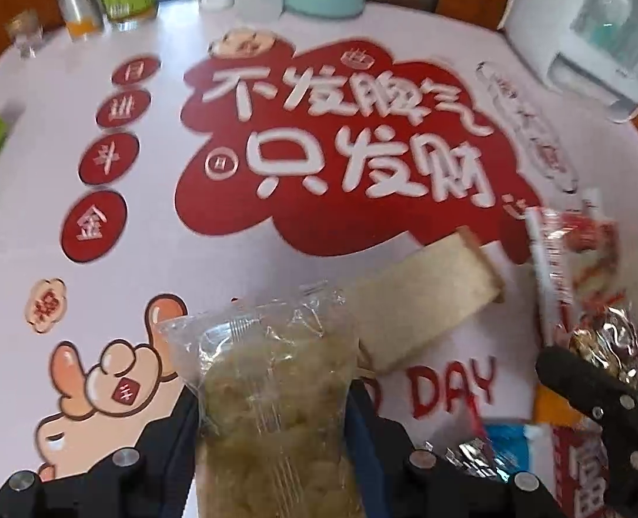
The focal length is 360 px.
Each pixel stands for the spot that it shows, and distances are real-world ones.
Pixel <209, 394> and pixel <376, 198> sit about 19 cm from each other.
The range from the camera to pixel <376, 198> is 26 cm.
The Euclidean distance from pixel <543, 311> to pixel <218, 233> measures 22 cm.
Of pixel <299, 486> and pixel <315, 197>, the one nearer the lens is pixel <299, 486>.
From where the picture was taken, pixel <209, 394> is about 10 cm away.
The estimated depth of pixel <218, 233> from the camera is 22 cm.
